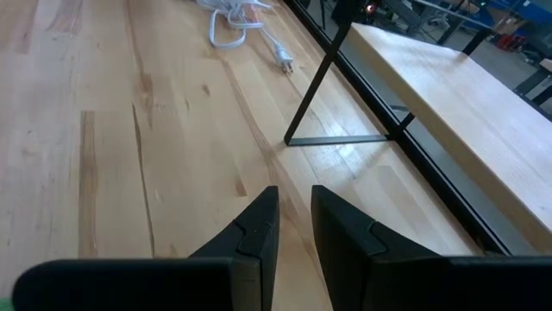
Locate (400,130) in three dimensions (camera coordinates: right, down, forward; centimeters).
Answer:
(19.2, -3.2, 42.5)

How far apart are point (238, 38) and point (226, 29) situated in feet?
0.082

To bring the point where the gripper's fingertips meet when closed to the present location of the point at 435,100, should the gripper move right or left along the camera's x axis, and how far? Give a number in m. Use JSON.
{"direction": "right", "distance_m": 0.104}

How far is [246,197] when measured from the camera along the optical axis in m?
0.264

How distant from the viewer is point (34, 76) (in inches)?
10.27

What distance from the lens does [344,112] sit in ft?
1.426

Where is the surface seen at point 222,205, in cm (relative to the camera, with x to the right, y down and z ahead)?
(-4.5, 4.7, 24.9)

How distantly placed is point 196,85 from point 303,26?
0.368 m

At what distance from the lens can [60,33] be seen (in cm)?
31.3

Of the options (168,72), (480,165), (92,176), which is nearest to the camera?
(480,165)

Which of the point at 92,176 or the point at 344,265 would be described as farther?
the point at 92,176

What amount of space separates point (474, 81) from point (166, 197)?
306 millimetres

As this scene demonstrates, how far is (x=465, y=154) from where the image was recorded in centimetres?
16.9

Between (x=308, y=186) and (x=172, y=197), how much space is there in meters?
0.140

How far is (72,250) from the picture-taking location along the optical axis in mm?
184

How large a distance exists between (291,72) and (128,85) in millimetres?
245

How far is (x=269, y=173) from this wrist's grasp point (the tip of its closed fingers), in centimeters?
18.7

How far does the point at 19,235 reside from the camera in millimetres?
178

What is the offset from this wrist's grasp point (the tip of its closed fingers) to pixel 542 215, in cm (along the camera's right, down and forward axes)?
(13.3, 1.5, 4.0)

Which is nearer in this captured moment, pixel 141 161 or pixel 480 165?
pixel 480 165

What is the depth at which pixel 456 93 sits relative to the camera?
0.227 meters

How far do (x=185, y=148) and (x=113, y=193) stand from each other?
0.077m

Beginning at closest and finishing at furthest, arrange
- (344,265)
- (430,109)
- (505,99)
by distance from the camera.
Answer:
(344,265), (430,109), (505,99)

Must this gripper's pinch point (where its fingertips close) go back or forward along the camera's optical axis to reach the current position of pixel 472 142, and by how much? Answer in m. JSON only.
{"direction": "forward", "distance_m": 0.068}

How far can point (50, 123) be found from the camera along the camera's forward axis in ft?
0.779

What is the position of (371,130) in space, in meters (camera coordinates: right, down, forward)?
(0.149, -0.032, 0.430)

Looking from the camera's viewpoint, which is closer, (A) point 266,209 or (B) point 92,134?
(A) point 266,209
